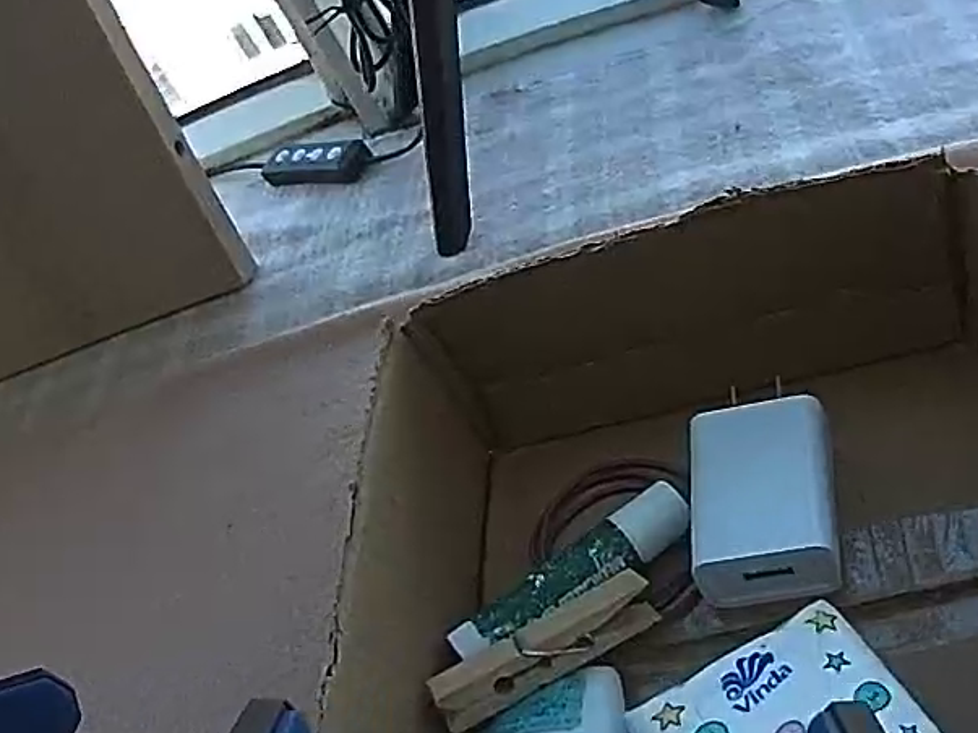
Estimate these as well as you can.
Which way, right or left, should the cardboard box at (x=894, y=291) be shifted to be centred horizontally in the image? -> left
Is the white charger narrow enough to go between the gripper's fingers at their full opening of 0.02 m? (Y/N) -> N
The spot occupied by the cardboard box at (x=894, y=291) is where the white charger at (x=759, y=458) needs to end up; what move in the camera's left/right, up/down and forward/back directions gets it there? -> right by 0.044 m / up by 0.047 m / forward by 0.021 m
